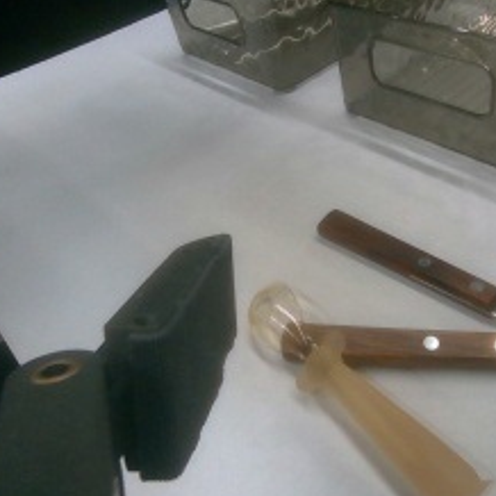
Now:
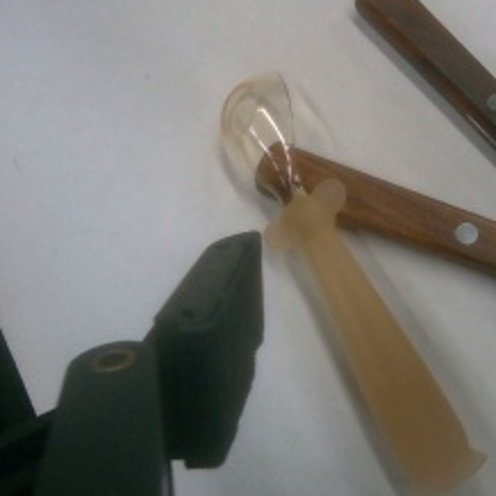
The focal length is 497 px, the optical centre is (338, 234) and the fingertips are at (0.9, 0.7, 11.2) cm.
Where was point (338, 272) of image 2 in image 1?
[354, 388]
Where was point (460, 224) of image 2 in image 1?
[425, 338]
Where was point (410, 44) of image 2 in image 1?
[360, 244]
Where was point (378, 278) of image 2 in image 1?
[383, 394]
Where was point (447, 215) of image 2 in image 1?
[414, 334]
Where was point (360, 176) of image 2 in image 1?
[350, 328]
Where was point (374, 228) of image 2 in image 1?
[369, 358]
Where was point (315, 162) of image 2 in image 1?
[318, 328]
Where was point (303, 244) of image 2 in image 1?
[326, 378]
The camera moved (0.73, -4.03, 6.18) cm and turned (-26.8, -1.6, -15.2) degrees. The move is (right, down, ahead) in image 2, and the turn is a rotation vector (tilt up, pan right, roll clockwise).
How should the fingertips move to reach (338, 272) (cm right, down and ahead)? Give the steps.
Match in image 1: (354, 388)
Lens distortion: small
With the camera's turn undone = (354, 388) rotated by (26.8, 1.6, 15.2) degrees = (358, 153)
Shift in y = 153 - 272 = -119 px
Pixels from centre = 153 - 234 = -81 px
Depth = (focal length * move down - pixels from centre * move ahead) / shift = (497 * (-4.03) - (-81) * 6.18) / (-119) = (-2002.91 - (-500.58)) / (-119) = -1502.33 / (-119) = 12.6 cm
Right of the camera = (x - centre x) * depth / focal length = (338 - 338) * 12.6 / 497 = 0.0 cm
Down from the camera = (y - centre y) * depth / focal length = (272 - 234) * 12.6 / 497 = 1.0 cm
From the fingertips = (right, down, depth) - fingertips = (0.0, 1.0, 12.6) - (0.9, 0.7, 11.2) = (-0.9, 0.3, 1.4) cm
Would closing now pinch that exact spot? maybe
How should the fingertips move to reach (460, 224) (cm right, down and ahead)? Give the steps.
Match in image 1: (425, 338)
Lens distortion: small
With the camera's turn undone = (425, 338) rotated by (26.8, 1.6, 15.2) degrees = (440, 125)
Shift in y = 125 - 224 = -99 px
Pixels from centre = 125 - 234 = -109 px
Depth = (focal length * move down - pixels from centre * move ahead) / shift = (497 * (-4.03) - (-109) * 6.18) / (-99) = (-2002.91 - (-673.62)) / (-99) = -1329.29 / (-99) = 13.4 cm
Right of the camera = (x - centre x) * depth / focal length = (460 - 338) * 13.4 / 497 = 3.3 cm
Down from the camera = (y - centre y) * depth / focal length = (224 - 234) * 13.4 / 497 = -0.3 cm
From the fingertips = (right, down, depth) - fingertips = (3.3, -0.3, 13.4) - (0.9, 0.7, 11.2) = (2.4, -1.0, 2.2) cm
Would closing now pinch that exact spot? no
